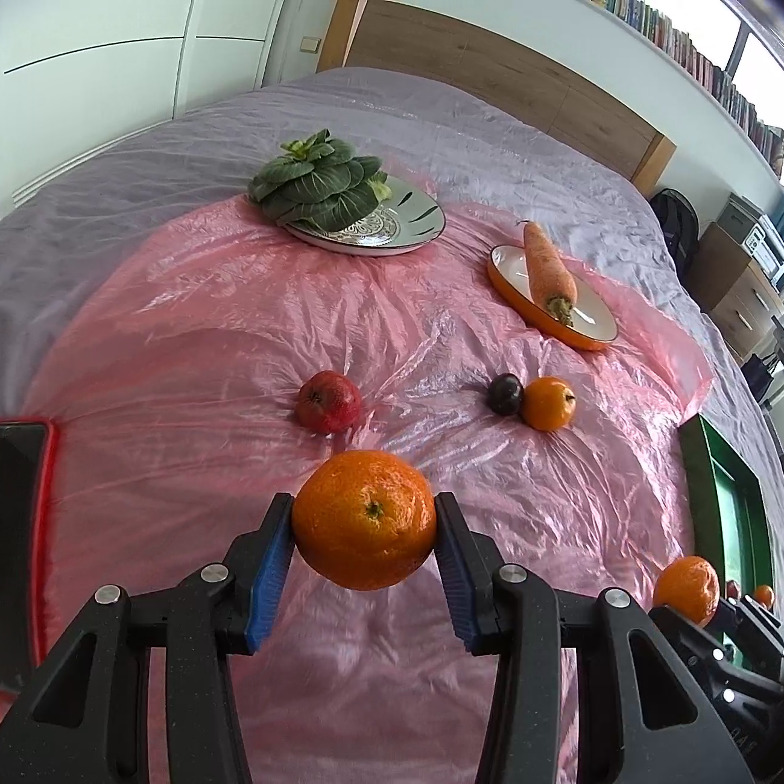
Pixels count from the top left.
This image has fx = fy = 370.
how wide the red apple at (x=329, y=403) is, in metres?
0.036 metres.

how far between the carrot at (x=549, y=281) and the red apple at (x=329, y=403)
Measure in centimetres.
26.6 centimetres.

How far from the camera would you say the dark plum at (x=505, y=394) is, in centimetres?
23.3 centimetres.

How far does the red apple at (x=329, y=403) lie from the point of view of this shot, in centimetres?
18.6 centimetres.

